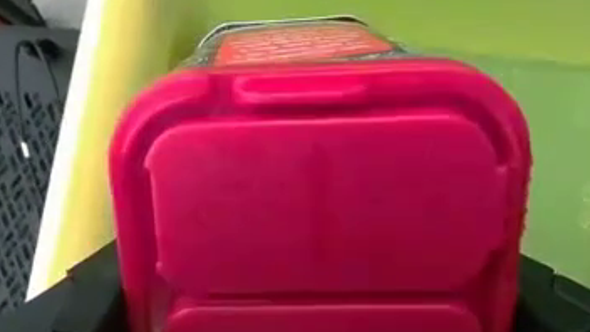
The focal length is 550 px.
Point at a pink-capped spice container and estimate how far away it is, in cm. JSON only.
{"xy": [322, 153], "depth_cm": 6.3}
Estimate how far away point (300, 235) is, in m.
0.066
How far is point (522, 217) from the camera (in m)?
0.066
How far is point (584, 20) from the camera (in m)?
0.176
